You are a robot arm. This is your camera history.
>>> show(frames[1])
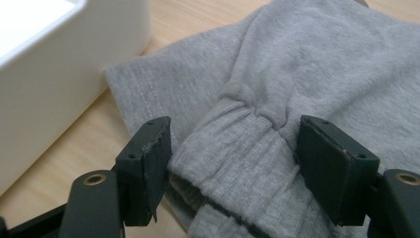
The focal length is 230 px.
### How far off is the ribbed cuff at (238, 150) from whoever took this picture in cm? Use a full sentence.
The distance from the camera to the ribbed cuff at (238, 150) is 9.0 cm.

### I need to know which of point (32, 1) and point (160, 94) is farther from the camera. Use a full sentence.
Of point (32, 1) and point (160, 94), the more distant from the viewpoint is point (32, 1).

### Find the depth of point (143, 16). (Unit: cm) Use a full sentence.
The scene depth at point (143, 16) is 13.6 cm.

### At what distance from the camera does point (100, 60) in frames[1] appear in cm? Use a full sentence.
Looking through the camera, point (100, 60) in frames[1] is about 11.8 cm away.

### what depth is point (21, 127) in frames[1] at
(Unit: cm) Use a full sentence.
The camera is separated from point (21, 127) in frames[1] by 9.1 cm.

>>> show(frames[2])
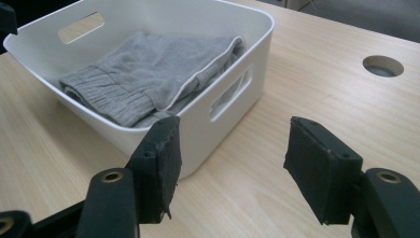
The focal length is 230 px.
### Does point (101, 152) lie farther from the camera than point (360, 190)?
Yes

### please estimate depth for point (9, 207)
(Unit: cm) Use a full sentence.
The depth of point (9, 207) is 24.0 cm.

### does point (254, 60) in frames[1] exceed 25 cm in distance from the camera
No

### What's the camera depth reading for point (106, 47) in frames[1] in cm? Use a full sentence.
The camera is separated from point (106, 47) in frames[1] by 11.7 cm.

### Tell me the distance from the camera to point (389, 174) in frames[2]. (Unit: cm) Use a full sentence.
Point (389, 174) in frames[2] sits 6.5 cm from the camera.

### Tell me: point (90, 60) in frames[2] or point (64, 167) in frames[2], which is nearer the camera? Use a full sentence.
Of point (90, 60) in frames[2] and point (64, 167) in frames[2], nearest the camera position is point (64, 167) in frames[2].

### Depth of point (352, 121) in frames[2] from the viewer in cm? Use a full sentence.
The estimated depth of point (352, 121) in frames[2] from the camera is 26.4 cm.

